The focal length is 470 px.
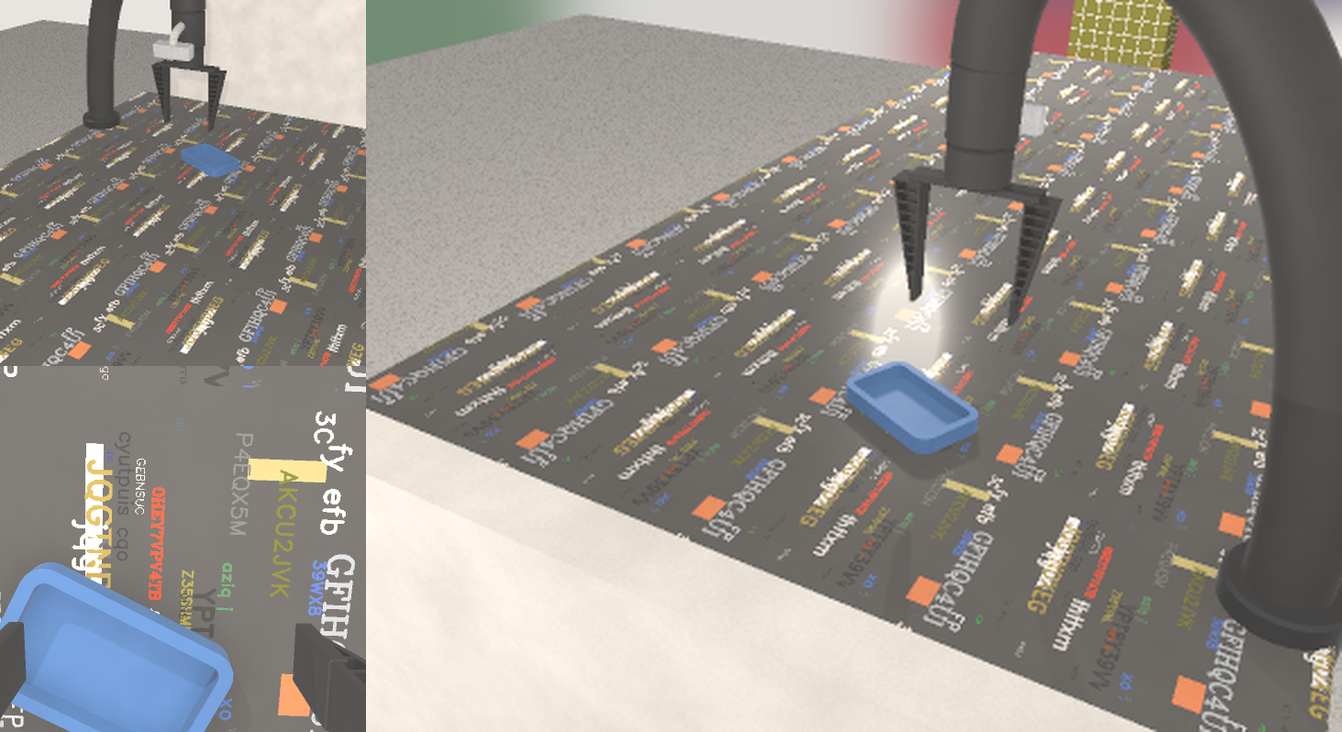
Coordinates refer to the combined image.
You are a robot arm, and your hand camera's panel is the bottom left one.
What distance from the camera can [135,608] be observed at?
0.756 ft

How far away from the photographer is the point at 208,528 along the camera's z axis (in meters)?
0.24

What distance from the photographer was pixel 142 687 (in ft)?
0.81

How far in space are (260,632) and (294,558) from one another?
0.140 ft

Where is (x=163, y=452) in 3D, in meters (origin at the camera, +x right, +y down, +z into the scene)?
(-0.010, -0.047, 0.229)

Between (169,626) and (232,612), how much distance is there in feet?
0.12

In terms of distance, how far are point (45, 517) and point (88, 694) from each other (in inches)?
3.79

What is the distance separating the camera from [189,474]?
0.759ft

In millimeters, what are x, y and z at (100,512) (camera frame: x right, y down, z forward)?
(-41, -18, 232)

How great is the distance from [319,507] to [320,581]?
0.04m

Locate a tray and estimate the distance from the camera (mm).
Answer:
(115,669), 244 mm

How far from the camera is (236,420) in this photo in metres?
0.23

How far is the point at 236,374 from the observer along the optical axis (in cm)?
22.4

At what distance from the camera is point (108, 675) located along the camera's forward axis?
0.801ft

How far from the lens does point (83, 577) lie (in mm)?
234
